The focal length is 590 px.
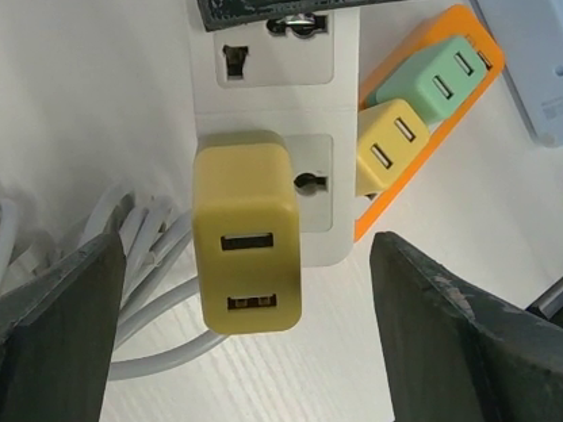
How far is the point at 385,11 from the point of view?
349mm

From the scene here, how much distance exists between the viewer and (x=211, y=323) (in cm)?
15.3

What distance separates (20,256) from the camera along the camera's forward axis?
0.857 feet

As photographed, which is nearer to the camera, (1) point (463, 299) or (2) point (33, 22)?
(1) point (463, 299)

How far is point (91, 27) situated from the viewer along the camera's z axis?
27.9 centimetres

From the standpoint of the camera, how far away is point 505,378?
0.242ft

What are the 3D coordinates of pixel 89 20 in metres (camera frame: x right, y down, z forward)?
(-0.095, -0.094, 0.279)

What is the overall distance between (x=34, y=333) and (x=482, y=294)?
7.5 centimetres

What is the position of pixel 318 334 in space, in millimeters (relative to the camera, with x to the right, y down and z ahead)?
(19, 65, 318)

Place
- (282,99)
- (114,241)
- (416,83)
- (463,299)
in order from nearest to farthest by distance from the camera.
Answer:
(463,299) < (114,241) < (282,99) < (416,83)

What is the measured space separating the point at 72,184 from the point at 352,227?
14.8cm

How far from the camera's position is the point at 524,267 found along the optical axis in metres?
0.378

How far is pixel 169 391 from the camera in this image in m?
0.285

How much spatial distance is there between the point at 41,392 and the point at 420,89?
0.214 metres

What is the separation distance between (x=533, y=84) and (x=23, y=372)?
14.09 inches

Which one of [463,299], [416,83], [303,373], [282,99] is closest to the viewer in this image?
[463,299]

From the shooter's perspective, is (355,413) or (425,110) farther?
(355,413)

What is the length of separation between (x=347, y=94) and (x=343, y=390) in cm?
20.2

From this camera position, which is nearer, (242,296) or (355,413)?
(242,296)

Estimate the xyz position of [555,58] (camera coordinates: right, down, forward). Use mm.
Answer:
(164, -92, 351)

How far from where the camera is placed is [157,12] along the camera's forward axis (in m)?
0.293

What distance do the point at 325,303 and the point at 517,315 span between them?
0.746 ft

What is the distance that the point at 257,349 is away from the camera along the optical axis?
0.304 m
